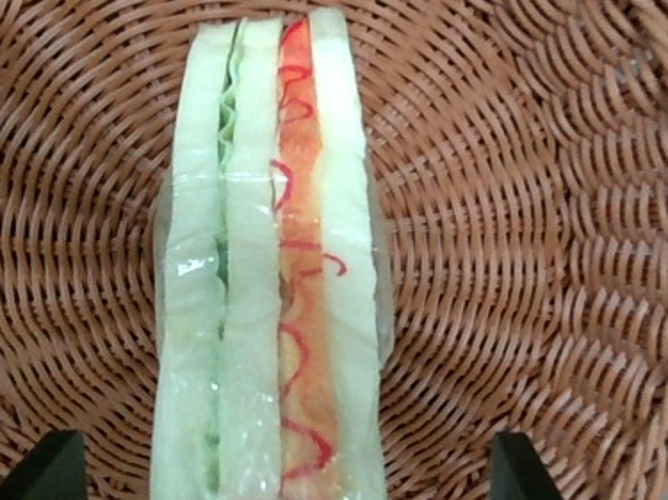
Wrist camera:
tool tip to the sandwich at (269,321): 3.6 cm
